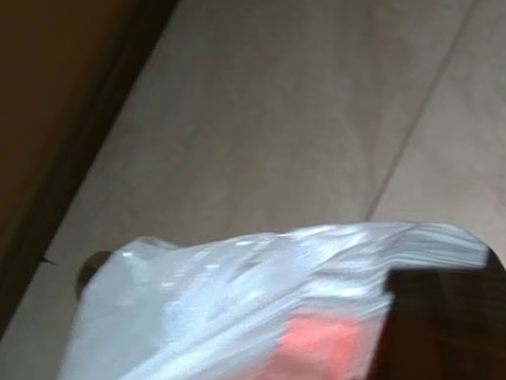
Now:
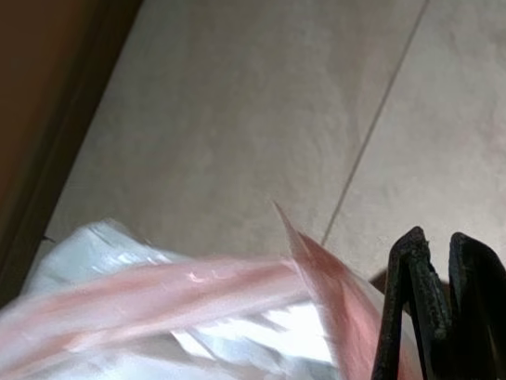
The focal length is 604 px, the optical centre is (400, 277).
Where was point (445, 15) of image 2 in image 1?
[463, 76]
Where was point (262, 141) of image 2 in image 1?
[278, 180]
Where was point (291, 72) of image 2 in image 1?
[310, 116]
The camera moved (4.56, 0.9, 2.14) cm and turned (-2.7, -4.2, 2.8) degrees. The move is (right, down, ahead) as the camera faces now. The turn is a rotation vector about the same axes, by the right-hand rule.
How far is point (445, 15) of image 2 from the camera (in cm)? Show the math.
Match in image 1: (463, 76)
Lens distortion: small
With the camera's turn undone = (463, 76) rotated by (2.7, 4.2, -2.8) degrees = (499, 38)
Shift in x = 499 - 445 = 54 px
Pixels from centre = 499 - 400 = 99 px
Depth = (focal length * move right - pixels from centre * move ahead) / shift = (604 * 4.56 - 99 * 2.14) / 54 = (2754.24 - 211.86) / 54 = 2542.38 / 54 = 47.1 cm
